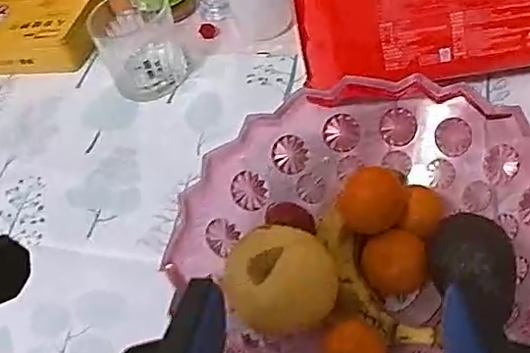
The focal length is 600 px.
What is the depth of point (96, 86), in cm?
59.8
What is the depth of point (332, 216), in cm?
41.8
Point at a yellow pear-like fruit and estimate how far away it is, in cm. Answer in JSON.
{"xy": [279, 277], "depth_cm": 33.9}
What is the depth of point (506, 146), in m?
0.422
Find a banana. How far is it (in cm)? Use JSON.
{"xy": [355, 300], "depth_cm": 37.7}
